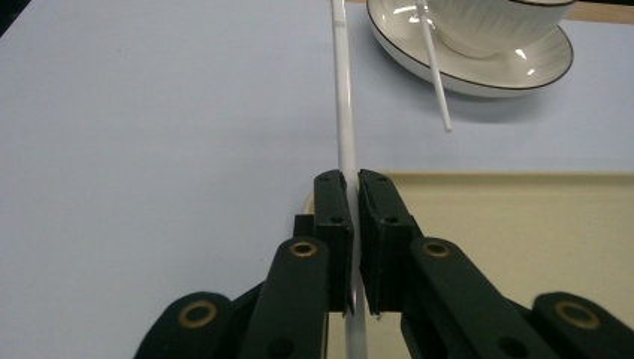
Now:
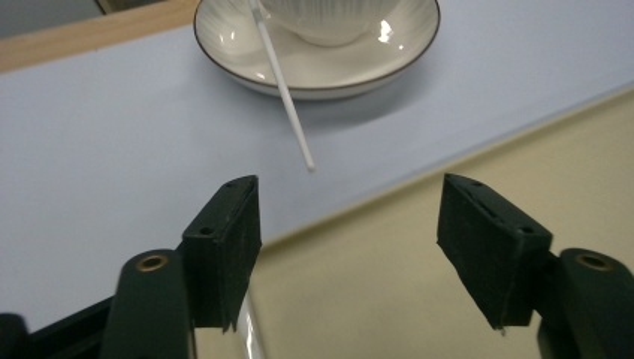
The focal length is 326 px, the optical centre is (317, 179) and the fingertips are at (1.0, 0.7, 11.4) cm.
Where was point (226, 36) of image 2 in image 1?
[384, 19]
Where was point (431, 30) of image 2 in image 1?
[562, 68]
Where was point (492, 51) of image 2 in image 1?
[604, 107]
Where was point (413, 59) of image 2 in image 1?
[540, 85]
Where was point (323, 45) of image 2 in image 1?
[460, 53]
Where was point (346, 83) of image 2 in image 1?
[480, 82]
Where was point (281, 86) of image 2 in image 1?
[433, 63]
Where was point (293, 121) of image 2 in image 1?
[438, 89]
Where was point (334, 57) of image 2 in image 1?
[467, 65]
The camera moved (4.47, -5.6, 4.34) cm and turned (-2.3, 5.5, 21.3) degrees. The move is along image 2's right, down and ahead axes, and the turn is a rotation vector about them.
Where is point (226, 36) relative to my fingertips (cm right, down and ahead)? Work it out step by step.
Same point in image 1: (384, 19)
Lens distortion: small
Without the rotation = (384, 19) rotated by (2.3, -5.5, -21.3) degrees = (288, -4)
Disparity in x = 288 − 226 = 62 px
Pixels from centre = 288 − 317 = -29 px
Depth = (focal length × move right − pixels from centre × move ahead) / disparity = (326 × 4.47 − (-29) × 4.34) / 62 = (1457.22 − (-125.86)) / 62 = 1583.08 / 62 = 25.5 cm
Right of the camera = (x − centre x) × depth / focal length = (226 − 317) × 25.5 / 326 = -7.1 cm
Down from the camera = (y − centre y) × depth / focal length = (36 − 179) × 25.5 / 326 = -11.2 cm
From the fingertips = (right, down, depth) − fingertips = (-7.1, -11.2, 25.5) − (1.0, 0.7, 11.4) = (-8.1, -11.9, 14.1) cm
Between the fingers? no
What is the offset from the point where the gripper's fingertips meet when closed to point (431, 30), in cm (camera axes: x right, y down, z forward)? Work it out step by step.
Same point in image 1: (562, 68)
Lens distortion: small
Without the rotation = (562, 68) rotated by (2.3, -5.5, -21.3) degrees = (465, -13)
Disparity in y = -13 − 30 = -43 px
Pixels from centre = -13 − 179 = -192 px
Depth = (focal length × move down − pixels from centre × move ahead) / disparity = (326 × (-5.6) − (-192) × 4.34) / (-43) = (-1825.6 − (-833.28)) / (-43) = -992.32 / (-43) = 23.1 cm
Right of the camera = (x − centre x) × depth / focal length = (431 − 317) × 23.1 / 326 = 8.1 cm
Down from the camera = (y − centre y) × depth / focal length = (30 − 179) × 23.1 / 326 = -10.6 cm
From the fingertips = (right, down, depth) − fingertips = (8.1, -10.6, 23.1) − (1.0, 0.7, 11.4) = (7.1, -11.3, 11.7) cm
Between the fingers? no
